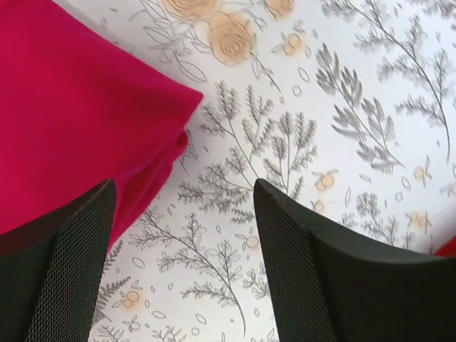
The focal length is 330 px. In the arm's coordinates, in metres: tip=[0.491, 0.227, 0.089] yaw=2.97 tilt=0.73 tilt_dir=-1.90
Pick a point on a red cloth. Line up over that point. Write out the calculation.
Red cloth: at (36, 110)
Spot straight below the gripper: (172, 160)
Error right in the image: about -0.077 m
Error up in the image: about 0.031 m
Image right, in the arm's axes = (cos(yaw), sin(yaw)) = (cos(2.97), sin(2.97)) = (-0.985, 0.171)
Image up, in the arm's axes = (-sin(yaw), cos(yaw)) = (-0.171, -0.985)
Move = error right * image right + error up * image up = -0.077 * (-0.985, 0.171) + 0.031 * (-0.171, -0.985) = (0.071, -0.044) m
Goal = tip + move = (0.491, 0.227) + (0.071, -0.044) = (0.562, 0.183) m
Distance to move = sqrt(0.071^2 + (-0.044)^2) = 0.084 m
Lined up to begin with (within 0.02 m)? 0.084 >= 0.02, so no
